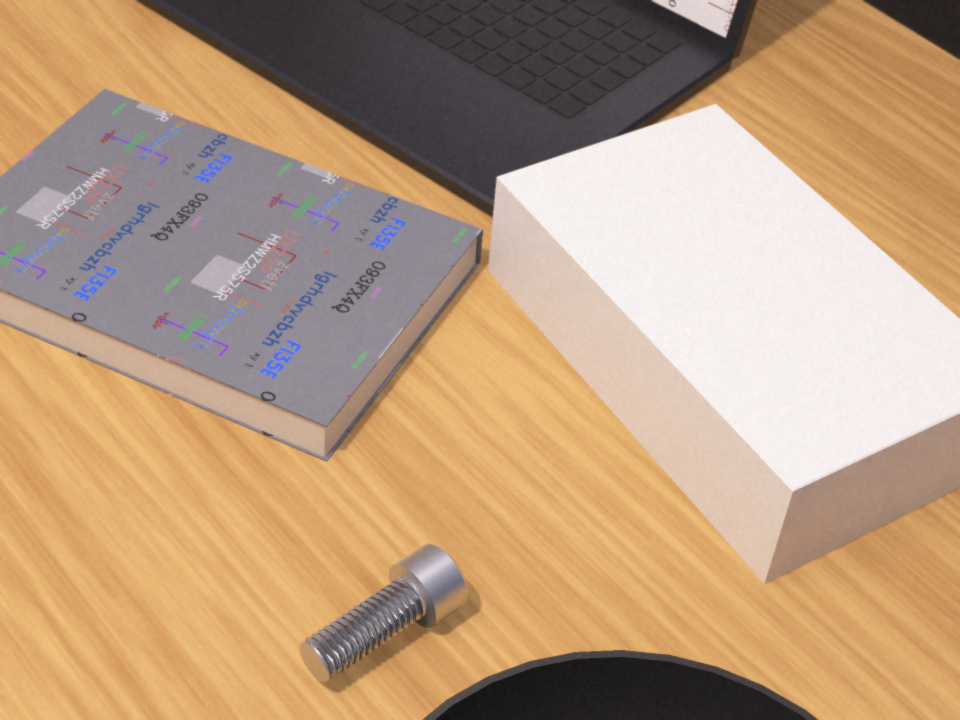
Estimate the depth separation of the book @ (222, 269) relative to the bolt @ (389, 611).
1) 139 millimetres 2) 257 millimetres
1)
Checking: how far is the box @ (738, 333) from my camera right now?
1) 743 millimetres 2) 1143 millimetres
1)
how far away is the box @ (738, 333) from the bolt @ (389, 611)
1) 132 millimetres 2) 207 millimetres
2)
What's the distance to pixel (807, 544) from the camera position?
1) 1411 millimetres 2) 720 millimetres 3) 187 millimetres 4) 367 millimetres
2)
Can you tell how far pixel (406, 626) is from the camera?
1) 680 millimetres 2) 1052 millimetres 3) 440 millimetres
1)
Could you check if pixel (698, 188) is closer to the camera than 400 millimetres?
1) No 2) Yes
1)
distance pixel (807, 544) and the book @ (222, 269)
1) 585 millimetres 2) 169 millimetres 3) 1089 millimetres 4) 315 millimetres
4)
